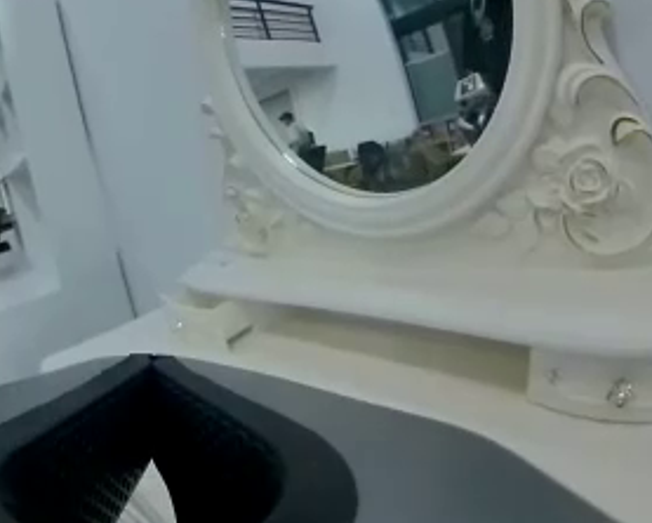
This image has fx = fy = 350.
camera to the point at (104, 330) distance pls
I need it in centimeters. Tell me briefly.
In camera coordinates, the point at (104, 330) has a depth of 114.9 cm.
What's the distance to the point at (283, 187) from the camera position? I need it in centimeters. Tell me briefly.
The point at (283, 187) sits 58.9 cm from the camera.
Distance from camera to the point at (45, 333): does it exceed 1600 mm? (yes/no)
No
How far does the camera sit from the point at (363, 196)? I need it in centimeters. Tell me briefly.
The z-distance from the camera to the point at (363, 196) is 55.1 cm.
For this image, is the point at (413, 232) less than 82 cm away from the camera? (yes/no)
Yes
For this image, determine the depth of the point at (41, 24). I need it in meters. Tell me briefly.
The camera is separated from the point at (41, 24) by 0.808 m.
